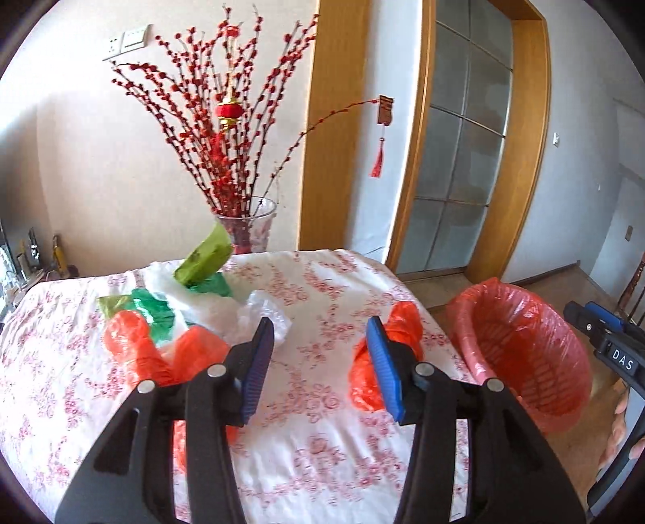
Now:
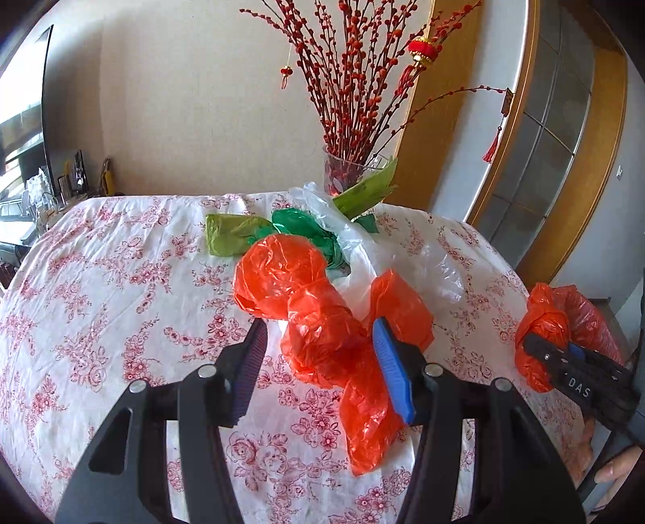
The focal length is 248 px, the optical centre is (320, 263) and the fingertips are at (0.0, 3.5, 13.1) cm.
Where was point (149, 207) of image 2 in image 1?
[76, 289]
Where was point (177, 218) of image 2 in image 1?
[92, 298]
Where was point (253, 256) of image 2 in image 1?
[110, 328]
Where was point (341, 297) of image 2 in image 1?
[154, 351]
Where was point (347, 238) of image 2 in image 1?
[171, 306]
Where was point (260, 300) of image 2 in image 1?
[117, 356]
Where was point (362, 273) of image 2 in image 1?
[179, 331]
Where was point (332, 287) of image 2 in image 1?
[150, 345]
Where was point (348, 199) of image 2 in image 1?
[187, 268]
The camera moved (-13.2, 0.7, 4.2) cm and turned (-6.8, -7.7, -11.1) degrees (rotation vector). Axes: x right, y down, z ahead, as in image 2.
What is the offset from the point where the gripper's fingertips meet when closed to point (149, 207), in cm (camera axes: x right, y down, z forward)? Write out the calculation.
In image 1: (76, 289)
Lens distortion: too large to triangulate
Depth ≈ 24.6 cm
Right of the camera ≈ -21.0 cm
Down from the camera ≈ -6.8 cm
From the fingertips = (right, down, depth) − fingertips = (-21.0, -6.8, 24.6) − (0.0, 3.5, 13.1) = (-21.0, -10.3, 11.5) cm
Between the fingers? no
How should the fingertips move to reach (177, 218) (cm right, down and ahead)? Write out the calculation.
In image 1: (92, 298)
Lens distortion: too large to triangulate
Depth ≈ 23.5 cm
Right of the camera ≈ -15.5 cm
Down from the camera ≈ -4.9 cm
From the fingertips = (right, down, depth) − fingertips = (-15.5, -4.9, 23.5) − (0.0, 3.5, 13.1) = (-15.5, -8.4, 10.4) cm
Between the fingers? no
